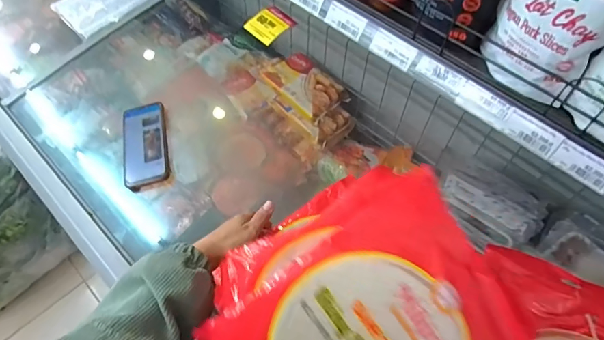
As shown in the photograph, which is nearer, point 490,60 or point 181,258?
point 181,258

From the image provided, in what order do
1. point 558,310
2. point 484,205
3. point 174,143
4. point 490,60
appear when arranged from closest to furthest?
1. point 558,310
2. point 490,60
3. point 484,205
4. point 174,143

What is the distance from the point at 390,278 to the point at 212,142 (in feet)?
2.84

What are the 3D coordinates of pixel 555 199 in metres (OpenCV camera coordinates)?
(0.568, 0.067, 0.886)

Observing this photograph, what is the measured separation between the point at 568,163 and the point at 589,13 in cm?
19.3

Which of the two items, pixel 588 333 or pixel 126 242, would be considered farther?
pixel 126 242

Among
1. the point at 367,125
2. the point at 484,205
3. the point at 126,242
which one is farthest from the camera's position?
the point at 367,125

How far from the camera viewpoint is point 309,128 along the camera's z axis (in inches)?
44.01

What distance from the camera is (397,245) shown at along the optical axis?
0.39 meters

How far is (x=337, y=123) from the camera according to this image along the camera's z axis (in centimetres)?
115.1

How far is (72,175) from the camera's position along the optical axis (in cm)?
70.4

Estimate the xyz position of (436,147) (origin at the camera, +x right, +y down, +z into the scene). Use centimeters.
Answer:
(36.6, -6.0, 107.6)

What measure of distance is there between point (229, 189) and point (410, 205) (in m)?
0.74

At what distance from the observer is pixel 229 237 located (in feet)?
1.64

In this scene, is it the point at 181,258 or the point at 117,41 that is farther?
the point at 117,41

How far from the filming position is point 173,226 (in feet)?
3.32

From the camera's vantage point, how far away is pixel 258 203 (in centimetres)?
106.8

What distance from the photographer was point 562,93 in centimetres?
53.8

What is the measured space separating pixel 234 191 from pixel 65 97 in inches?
24.37

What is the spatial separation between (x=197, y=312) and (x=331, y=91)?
2.759 feet

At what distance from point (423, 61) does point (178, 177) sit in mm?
729

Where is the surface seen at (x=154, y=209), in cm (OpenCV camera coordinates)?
(-39.4, 10.5, 105.1)

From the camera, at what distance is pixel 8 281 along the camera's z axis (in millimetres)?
1282
